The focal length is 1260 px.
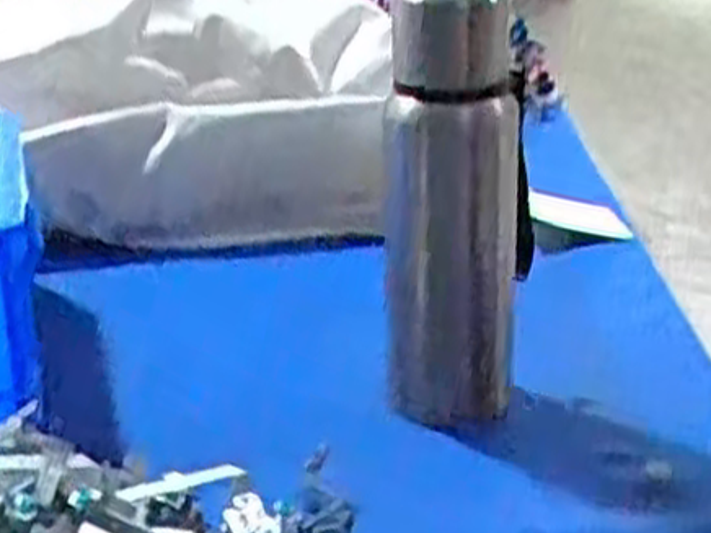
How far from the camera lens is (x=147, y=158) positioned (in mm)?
895

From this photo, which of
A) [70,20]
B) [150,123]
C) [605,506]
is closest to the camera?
[605,506]

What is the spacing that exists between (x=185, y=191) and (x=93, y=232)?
73mm

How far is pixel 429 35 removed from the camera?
612mm

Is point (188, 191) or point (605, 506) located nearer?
point (605, 506)

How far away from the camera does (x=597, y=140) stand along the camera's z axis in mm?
2310

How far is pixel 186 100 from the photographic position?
3.107ft

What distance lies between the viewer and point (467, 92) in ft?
2.043

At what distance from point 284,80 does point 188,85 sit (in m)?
0.071

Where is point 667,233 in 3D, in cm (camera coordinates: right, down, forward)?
(56.8, -6.0, 225.5)

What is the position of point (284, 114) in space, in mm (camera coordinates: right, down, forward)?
(-50, -108, 911)

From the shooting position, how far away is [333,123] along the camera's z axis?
92.1 centimetres

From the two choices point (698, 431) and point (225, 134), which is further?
point (225, 134)

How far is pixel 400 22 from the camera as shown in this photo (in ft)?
2.005

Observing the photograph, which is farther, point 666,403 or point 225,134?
point 225,134

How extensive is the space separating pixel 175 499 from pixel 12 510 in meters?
0.069

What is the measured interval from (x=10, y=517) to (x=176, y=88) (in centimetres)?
47.0

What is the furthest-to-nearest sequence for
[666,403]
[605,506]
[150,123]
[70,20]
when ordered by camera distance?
1. [70,20]
2. [150,123]
3. [666,403]
4. [605,506]

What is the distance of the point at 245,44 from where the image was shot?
36.71 inches

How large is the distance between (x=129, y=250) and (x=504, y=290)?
0.321m

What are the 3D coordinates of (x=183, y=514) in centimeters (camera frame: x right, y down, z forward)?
(-7.7, 11.1, 57.2)

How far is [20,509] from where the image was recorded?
21.68 inches

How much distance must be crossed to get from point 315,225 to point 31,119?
0.219 meters
